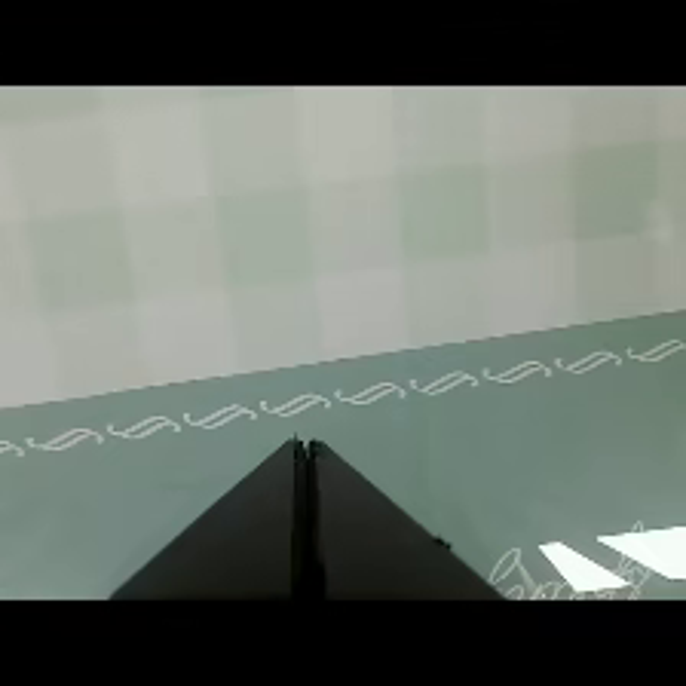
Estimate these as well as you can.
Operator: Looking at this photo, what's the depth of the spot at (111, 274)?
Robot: 315 mm
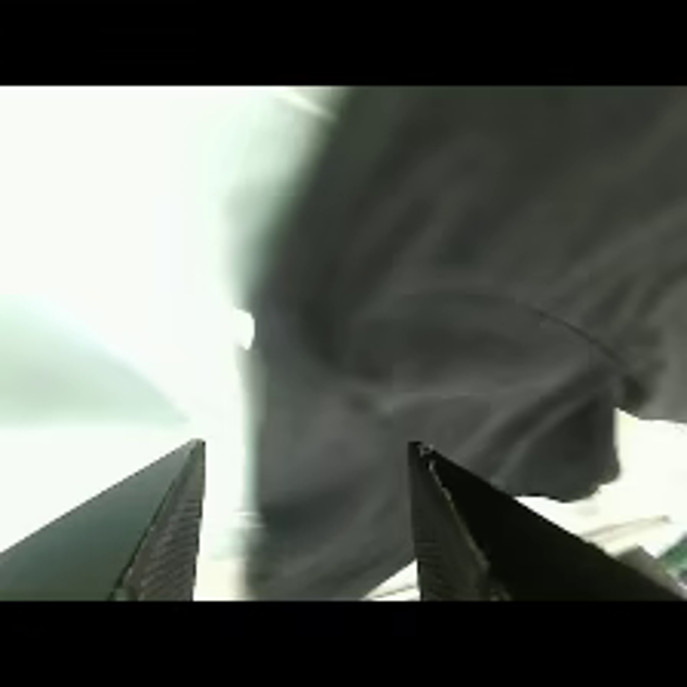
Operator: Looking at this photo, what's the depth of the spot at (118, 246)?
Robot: 145 mm
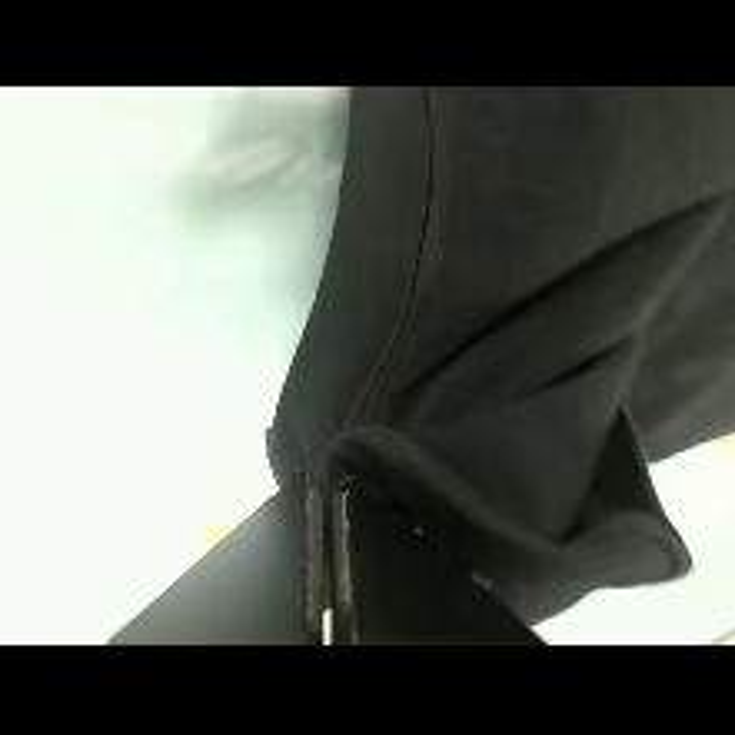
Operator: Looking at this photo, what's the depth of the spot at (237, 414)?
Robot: 235 mm
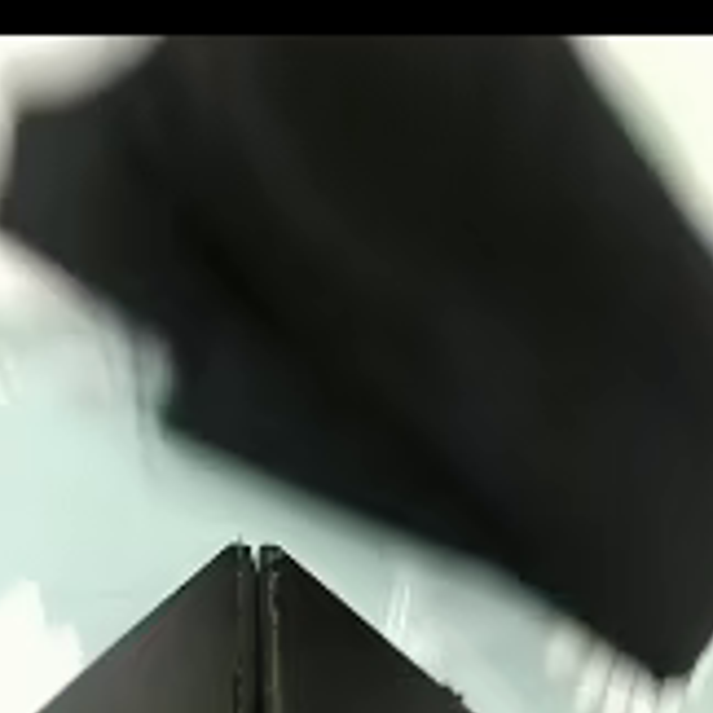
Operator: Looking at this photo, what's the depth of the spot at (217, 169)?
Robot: 368 mm
